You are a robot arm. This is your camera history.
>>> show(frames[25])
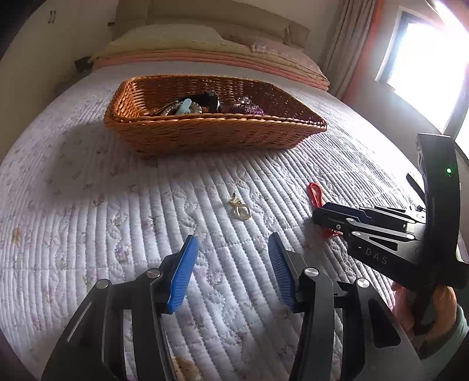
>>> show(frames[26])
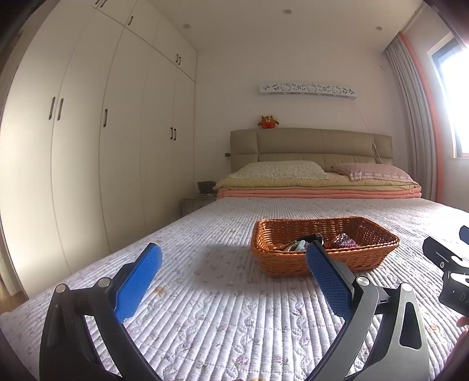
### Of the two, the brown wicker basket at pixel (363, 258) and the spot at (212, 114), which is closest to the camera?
the brown wicker basket at pixel (363, 258)

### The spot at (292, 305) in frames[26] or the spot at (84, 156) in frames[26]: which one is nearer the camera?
the spot at (292, 305) in frames[26]

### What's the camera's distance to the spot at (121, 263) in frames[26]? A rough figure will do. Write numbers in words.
twelve inches

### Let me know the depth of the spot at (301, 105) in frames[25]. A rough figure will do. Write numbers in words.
ten inches

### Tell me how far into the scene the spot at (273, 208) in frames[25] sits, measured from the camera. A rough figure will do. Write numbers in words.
seven inches

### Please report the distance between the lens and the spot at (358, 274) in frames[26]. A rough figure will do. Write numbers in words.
ten inches

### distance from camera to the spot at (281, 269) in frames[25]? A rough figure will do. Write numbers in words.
four inches

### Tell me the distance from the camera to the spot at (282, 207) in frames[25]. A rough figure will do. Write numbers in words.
seven inches

